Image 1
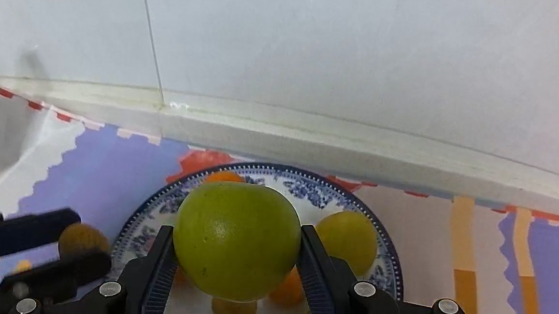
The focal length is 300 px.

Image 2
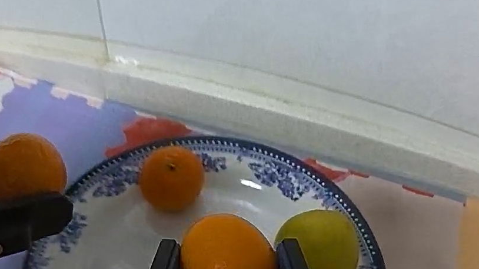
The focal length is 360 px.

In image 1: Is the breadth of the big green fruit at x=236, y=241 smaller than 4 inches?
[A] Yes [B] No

A

